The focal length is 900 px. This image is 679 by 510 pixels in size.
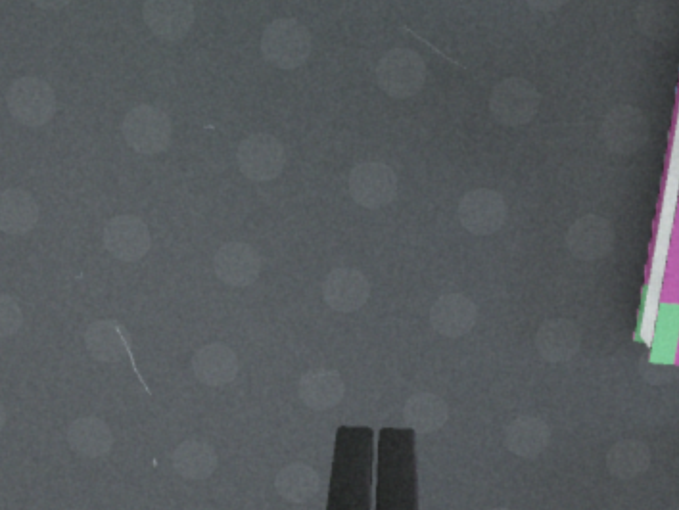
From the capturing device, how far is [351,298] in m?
0.263

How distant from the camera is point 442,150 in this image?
250 mm

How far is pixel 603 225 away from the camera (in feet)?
0.833

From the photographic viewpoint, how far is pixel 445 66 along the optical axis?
0.243m
